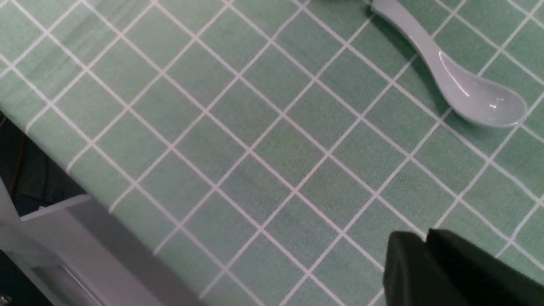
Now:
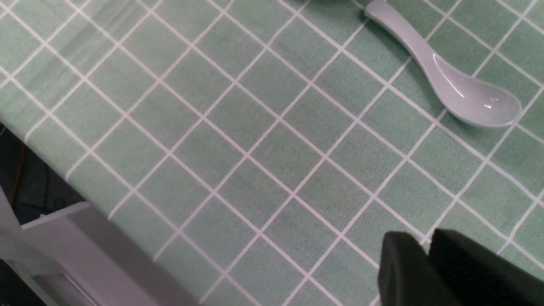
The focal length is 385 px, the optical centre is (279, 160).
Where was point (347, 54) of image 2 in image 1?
[352, 49]
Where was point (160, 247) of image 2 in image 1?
[160, 241]
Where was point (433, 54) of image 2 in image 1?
[439, 52]
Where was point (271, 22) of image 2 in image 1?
[276, 16]
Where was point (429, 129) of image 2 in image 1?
[432, 128]
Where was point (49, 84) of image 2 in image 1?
[50, 74]
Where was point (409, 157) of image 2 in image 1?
[413, 156]
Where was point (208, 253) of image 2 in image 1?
[209, 248]
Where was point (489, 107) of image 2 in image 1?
[494, 107]
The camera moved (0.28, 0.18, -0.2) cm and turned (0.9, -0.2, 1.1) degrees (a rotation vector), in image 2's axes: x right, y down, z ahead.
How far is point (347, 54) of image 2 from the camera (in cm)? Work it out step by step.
In image 1: (352, 49)
Lens distortion: small
Without the rotation = (352, 49) rotated by (-0.9, 0.2, -1.1) degrees = (351, 54)
Shift in x = 351 - 347 = 4 px, too small to triangulate
Estimated depth ≈ 32.0 cm
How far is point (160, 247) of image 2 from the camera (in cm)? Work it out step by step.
In image 1: (160, 241)
Lens distortion: small
Without the rotation = (160, 241) rotated by (-0.9, 0.2, -1.1) degrees = (163, 250)
Shift in x = 163 - 160 = 3 px, too small to triangulate
Estimated depth ≈ 29.4 cm
